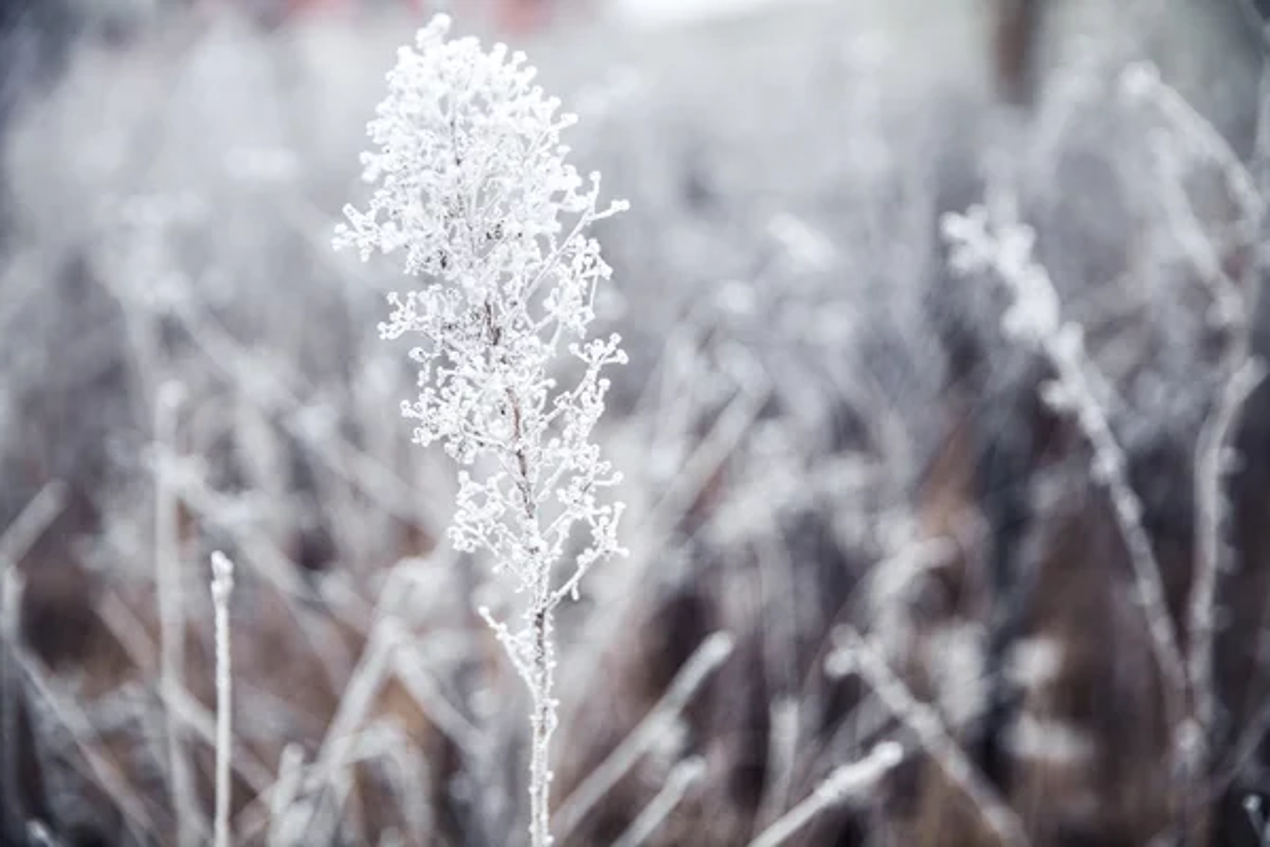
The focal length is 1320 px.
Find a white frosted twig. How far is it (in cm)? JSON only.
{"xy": [1078, 405], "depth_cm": 48.1}
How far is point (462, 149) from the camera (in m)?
0.32
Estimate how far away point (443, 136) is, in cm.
31.4
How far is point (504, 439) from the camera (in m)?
0.32
